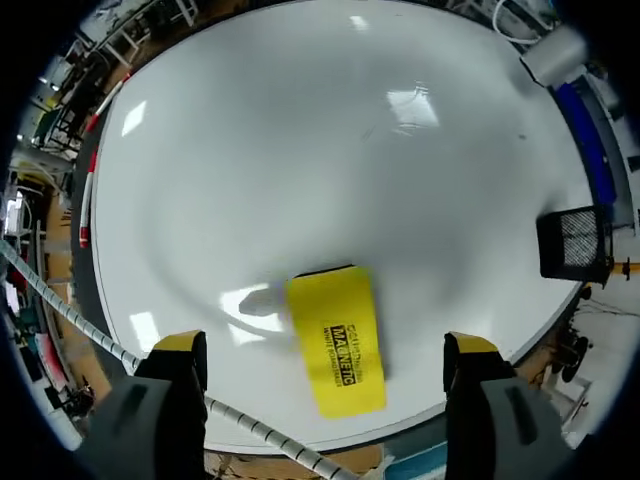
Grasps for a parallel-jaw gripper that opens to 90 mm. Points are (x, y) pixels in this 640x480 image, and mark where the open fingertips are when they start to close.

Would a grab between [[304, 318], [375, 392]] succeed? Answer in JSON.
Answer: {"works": false, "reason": "too_narrow"}

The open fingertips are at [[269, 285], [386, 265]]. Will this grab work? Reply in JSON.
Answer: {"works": false, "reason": "off_balance"}

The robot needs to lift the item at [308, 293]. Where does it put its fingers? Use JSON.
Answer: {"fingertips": [[291, 353], [388, 333]]}

